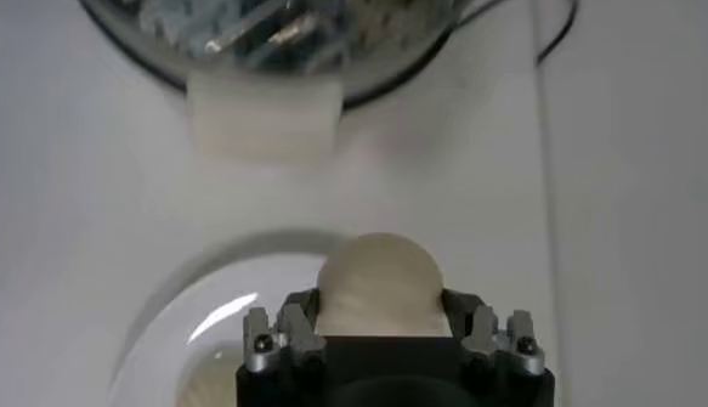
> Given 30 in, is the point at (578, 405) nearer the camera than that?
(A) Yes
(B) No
(A)
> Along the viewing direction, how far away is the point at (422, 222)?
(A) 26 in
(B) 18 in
(B)
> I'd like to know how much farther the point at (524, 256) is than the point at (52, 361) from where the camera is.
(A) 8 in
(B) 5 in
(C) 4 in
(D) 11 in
(C)
